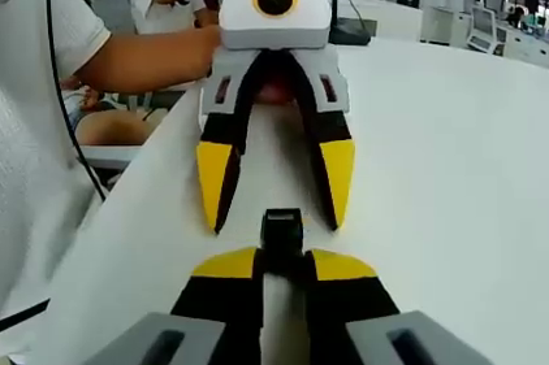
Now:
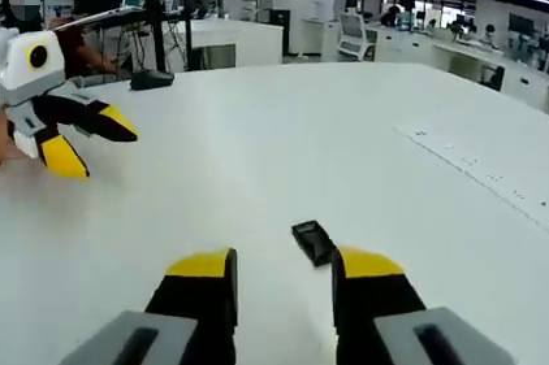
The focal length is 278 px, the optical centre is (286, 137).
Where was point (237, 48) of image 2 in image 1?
[378, 25]
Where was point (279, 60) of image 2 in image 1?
[415, 43]
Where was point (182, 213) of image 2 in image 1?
[470, 165]
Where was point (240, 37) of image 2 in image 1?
[380, 14]
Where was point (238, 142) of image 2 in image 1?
[471, 111]
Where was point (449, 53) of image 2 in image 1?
out of view
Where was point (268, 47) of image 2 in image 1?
[408, 29]
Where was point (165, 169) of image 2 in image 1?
[427, 122]
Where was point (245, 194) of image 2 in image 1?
[504, 157]
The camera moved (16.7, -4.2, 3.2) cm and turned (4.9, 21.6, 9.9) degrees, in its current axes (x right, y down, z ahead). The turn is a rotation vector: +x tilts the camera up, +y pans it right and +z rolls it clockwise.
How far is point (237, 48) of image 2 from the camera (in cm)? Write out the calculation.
Match in image 1: (378, 25)
Lens distortion: too large to triangulate
Depth by eye: about 208.5 cm
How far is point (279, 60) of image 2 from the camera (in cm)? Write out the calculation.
Match in image 1: (415, 43)
Lens distortion: too large to triangulate
Depth by eye: about 223.3 cm
